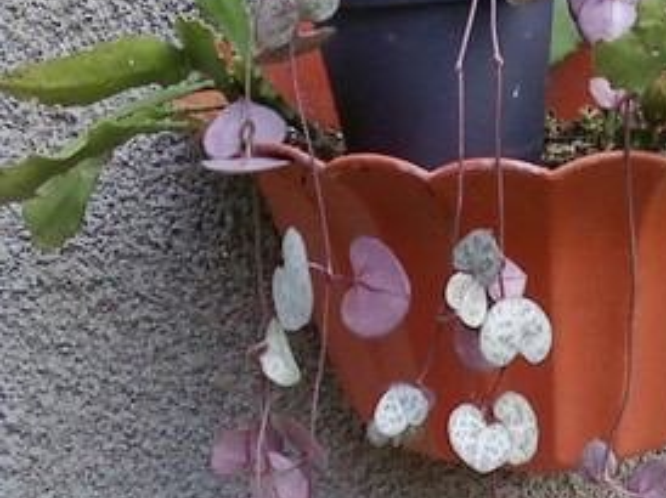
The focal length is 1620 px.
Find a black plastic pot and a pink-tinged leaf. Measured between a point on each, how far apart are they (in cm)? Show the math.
Black plastic pot: at (424, 57), depth ≈ 50.7 cm
Pink-tinged leaf: at (375, 290), depth ≈ 48.2 cm
Gap across the image ≈ 7.6 cm
Depth gap = 50.7 − 48.2 = 2.5 cm
Distance = √(gap across the image² + depth gap²) = √(7.6² + 2.5²) = 8.0 cm
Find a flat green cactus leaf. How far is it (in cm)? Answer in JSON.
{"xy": [659, 40], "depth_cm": 45.1}
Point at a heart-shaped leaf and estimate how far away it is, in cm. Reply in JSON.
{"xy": [292, 283], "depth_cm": 47.2}
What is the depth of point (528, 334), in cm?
47.3
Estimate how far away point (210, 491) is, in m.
0.66
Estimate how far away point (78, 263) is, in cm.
63.4
